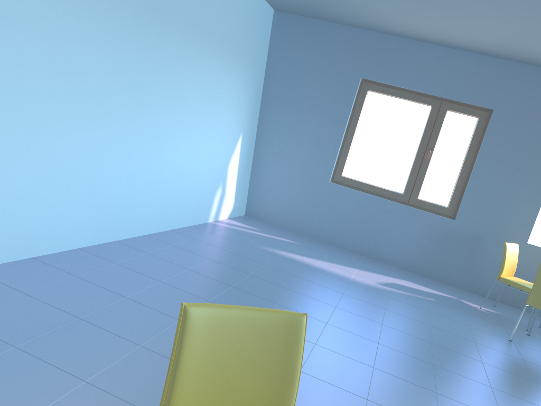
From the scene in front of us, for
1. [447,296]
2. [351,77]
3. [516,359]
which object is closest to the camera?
[516,359]

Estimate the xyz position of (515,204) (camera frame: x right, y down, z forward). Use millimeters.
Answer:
(2634, 20, 5028)

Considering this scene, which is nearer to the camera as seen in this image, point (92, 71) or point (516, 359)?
point (92, 71)

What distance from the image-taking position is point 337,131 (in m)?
5.53

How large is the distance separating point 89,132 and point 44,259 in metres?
0.83

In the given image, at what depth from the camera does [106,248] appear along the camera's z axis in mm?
3363

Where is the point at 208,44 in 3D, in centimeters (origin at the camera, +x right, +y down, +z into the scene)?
(-55, -141, 419)

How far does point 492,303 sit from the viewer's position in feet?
16.5

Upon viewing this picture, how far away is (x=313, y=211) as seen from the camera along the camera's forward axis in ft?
18.6

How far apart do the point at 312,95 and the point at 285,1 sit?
1.08 metres

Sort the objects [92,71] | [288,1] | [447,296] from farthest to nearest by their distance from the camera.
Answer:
[288,1] > [447,296] > [92,71]

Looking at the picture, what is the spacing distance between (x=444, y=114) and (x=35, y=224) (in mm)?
4280

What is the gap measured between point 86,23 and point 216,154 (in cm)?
221

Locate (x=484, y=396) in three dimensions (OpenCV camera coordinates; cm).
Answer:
(123, 112, 270)

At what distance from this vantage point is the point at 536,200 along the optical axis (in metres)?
4.97

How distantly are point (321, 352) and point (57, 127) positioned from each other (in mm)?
1997

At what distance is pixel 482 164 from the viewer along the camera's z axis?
16.7 ft

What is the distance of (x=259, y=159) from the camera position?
5829 millimetres

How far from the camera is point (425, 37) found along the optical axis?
499 centimetres

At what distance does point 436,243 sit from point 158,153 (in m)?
3.28

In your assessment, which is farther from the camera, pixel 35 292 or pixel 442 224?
pixel 442 224

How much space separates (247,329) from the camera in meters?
1.16

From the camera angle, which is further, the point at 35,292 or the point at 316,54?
the point at 316,54
